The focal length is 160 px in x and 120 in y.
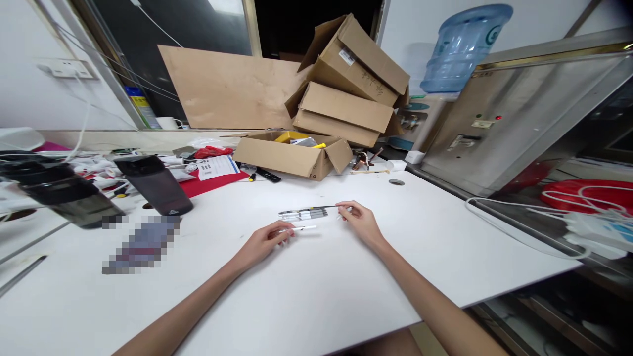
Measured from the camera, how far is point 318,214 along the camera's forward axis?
0.475 meters

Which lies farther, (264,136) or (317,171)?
(264,136)

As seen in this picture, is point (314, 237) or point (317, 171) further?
point (317, 171)

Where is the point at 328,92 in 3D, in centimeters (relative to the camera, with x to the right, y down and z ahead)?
(2.4, -53.3, 74.5)

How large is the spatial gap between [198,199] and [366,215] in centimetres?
54.7

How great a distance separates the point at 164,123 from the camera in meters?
0.949

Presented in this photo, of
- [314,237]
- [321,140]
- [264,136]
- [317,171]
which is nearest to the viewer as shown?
[314,237]

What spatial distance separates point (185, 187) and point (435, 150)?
1.110m

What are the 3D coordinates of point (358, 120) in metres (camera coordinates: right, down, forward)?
(0.174, -0.367, 0.772)

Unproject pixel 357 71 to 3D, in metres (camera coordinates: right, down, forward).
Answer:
(0.151, -0.613, 0.687)

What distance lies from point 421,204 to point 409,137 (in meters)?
0.679

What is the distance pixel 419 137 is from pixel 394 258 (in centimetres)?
92.3

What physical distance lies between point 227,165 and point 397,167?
0.844 metres

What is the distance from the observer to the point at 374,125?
780 mm

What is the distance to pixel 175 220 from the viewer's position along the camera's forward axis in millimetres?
423

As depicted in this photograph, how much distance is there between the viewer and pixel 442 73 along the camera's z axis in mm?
837

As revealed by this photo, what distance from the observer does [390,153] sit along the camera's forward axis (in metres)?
1.025

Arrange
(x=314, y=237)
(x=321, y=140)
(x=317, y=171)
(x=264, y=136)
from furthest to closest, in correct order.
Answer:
1. (x=321, y=140)
2. (x=264, y=136)
3. (x=317, y=171)
4. (x=314, y=237)

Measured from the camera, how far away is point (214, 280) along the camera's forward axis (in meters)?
0.254

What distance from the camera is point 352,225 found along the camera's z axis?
35.9 cm

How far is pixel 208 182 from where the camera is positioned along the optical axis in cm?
62.4

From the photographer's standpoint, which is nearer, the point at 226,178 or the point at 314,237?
the point at 314,237

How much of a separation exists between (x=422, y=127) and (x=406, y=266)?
947mm
